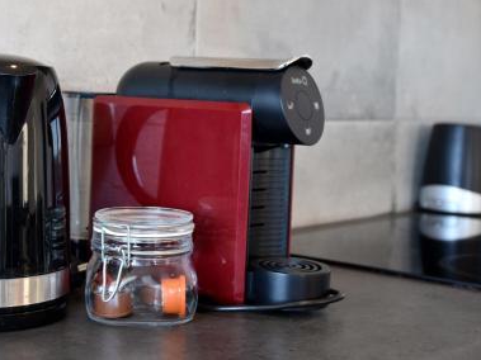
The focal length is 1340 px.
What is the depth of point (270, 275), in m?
1.276
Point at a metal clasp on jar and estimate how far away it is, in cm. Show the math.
Position in the image: (109, 257)
Edge pixels: (107, 302), (126, 225)
Apparent size = sqrt((126 - 107)**2 + (302 - 225)**2) = 79 px
Real size ~ 7.2 cm
Depth = focal length * real size / apparent size = 1340 * 7.2 / 79 = 122.1 cm
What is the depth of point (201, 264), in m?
1.290
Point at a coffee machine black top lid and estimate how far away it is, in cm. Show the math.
Position in the image: (240, 83)
Edge pixels: (128, 70), (324, 110)
Apparent size = sqrt((324 - 128)**2 + (110 - 70)**2) = 200 px
Real size ~ 19.1 cm
Depth = focal length * real size / apparent size = 1340 * 19.1 / 200 = 128.0 cm
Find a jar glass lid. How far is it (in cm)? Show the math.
Position in the image: (144, 222)
Edge pixels: (94, 221), (193, 225)
Apparent size = sqrt((193 - 94)**2 + (225 - 221)**2) = 99 px
Real size ~ 9.1 cm
Depth = focal length * real size / apparent size = 1340 * 9.1 / 99 = 123.2 cm
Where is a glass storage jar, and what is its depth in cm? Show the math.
Position in the image: (141, 266)
Edge pixels: (136, 323), (146, 207)
Apparent size = sqrt((146 - 136)**2 + (323 - 207)**2) = 116 px
Real size ~ 10.7 cm
Depth = focal length * real size / apparent size = 1340 * 10.7 / 116 = 123.6 cm
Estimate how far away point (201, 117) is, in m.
1.279
